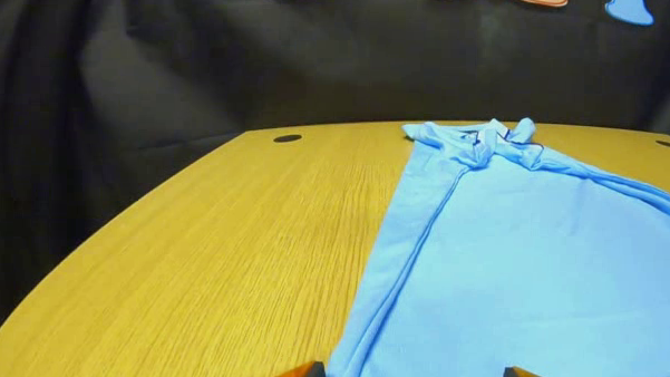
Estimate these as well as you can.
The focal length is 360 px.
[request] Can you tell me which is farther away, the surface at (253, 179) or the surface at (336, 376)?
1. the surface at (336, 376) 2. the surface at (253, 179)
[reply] 2. the surface at (253, 179)
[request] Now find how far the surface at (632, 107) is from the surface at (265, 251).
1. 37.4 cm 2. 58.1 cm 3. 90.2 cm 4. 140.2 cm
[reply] 3. 90.2 cm
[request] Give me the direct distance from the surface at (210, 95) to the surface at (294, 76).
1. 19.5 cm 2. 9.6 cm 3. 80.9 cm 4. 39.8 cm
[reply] 1. 19.5 cm
